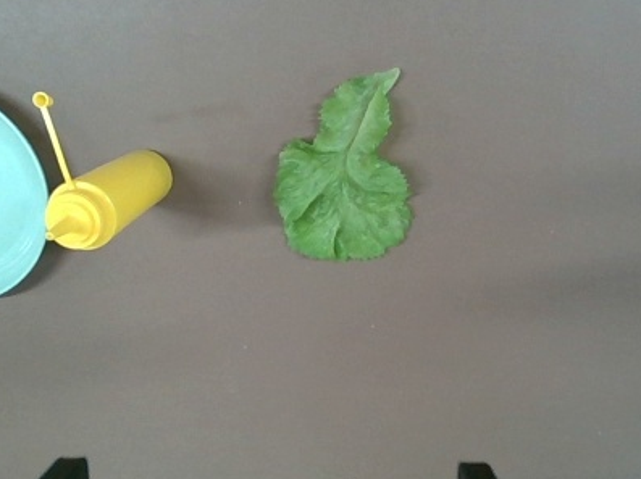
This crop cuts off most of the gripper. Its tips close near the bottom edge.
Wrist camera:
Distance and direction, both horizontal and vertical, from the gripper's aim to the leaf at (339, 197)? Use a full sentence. To point right at the leaf at (339, 197), I need to shift 3.1 centimeters to the right and 6.1 centimeters up.
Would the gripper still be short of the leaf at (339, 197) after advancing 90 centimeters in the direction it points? nope
